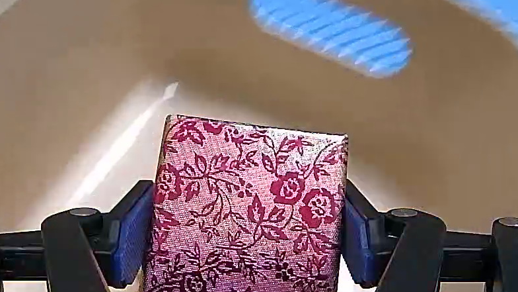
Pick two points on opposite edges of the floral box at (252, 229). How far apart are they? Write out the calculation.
Physical size: about 4.6 cm
Edges: (153, 217), (338, 240)
Size in the image = sqrt((338 - 153)^2 + (240 - 217)^2) = 186 px
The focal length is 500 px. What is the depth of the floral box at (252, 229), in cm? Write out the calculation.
Distance = focal length * physical size / size in the image = 500 * 4.6 / 186 = 12.4 cm
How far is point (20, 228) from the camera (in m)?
0.223
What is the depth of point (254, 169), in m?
0.123
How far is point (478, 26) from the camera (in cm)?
18.4
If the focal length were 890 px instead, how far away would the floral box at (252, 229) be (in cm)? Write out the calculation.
Distance = focal length * physical size / size in the image = 890 * 4.6 / 186 = 22.0 cm
